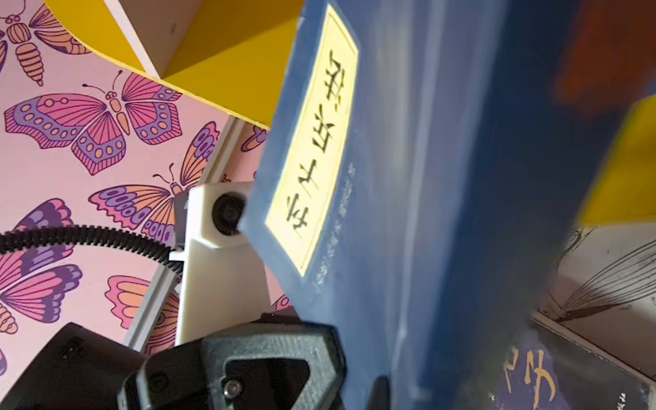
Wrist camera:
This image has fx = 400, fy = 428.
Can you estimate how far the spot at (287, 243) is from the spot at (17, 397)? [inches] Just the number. 6.6
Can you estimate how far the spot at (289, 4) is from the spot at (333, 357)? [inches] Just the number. 14.9
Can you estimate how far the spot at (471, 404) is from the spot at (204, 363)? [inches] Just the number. 5.9
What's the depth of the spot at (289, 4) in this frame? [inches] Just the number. 16.8
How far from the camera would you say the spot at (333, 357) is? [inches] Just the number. 5.8
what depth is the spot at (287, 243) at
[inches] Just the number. 6.5
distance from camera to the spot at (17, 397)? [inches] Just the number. 9.4
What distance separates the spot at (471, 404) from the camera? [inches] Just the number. 2.8
